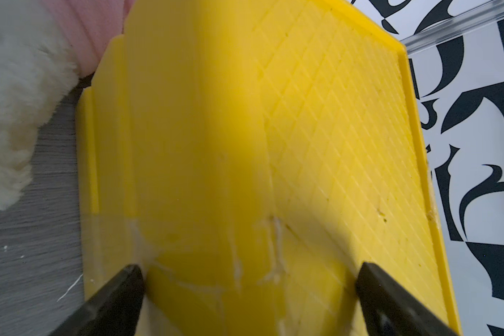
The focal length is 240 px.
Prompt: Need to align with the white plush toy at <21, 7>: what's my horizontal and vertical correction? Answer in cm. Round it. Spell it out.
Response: Fourteen centimetres to the left; nine centimetres up.

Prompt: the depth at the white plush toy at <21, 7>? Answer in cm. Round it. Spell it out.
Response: Fifteen centimetres.

